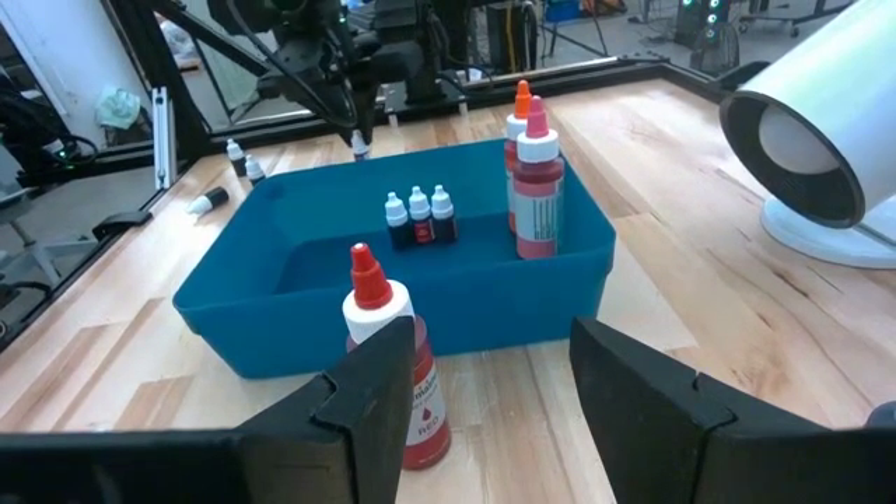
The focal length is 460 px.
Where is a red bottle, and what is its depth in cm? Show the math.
Pixel: (539, 167)
Endpoints: (514, 177), (563, 177)
Span in the image = 563 − 514 = 49 px
True span ≈ 3.3 cm
Distance from the camera = focal length × true span ÷ span in the image = 460 × 3.3 ÷ 49 = 31.0 cm
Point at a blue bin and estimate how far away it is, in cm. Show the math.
Pixel: (282, 308)
Endpoints: (179, 289), (610, 228)
Span in the image = √((610 − 179)² + (289 − 228)²) = 435 px
True span ≈ 24.9 cm
Distance from the camera = focal length × true span ÷ span in the image = 460 × 24.9 ÷ 435 = 26.3 cm
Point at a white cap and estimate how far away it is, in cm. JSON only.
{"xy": [443, 209], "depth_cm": 36.9}
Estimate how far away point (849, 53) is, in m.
0.243
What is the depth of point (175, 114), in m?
0.663
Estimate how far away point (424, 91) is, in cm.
68.7
